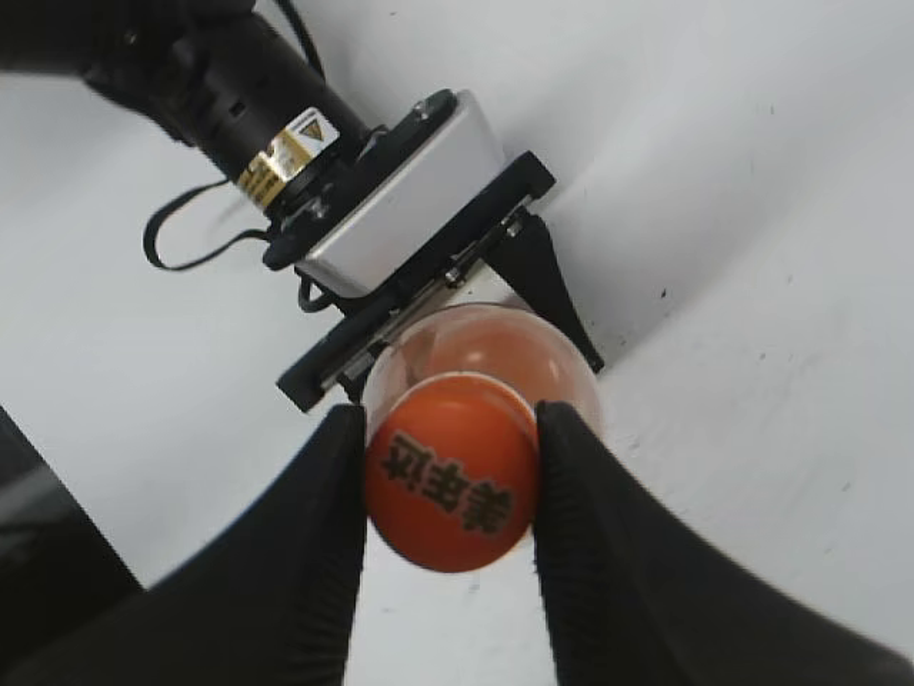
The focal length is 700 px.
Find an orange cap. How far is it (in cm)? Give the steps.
Location: (452, 465)
Edge pixels: (452, 375), (452, 570)
Span in the image = 570 - 375 = 195 px
Actual span ~ 3.0 cm
Distance = focal length * actual span / span in the image = 700 * 3.0 / 195 = 10.8 cm
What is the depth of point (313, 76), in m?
0.275
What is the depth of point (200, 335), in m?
0.371
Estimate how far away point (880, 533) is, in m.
0.324
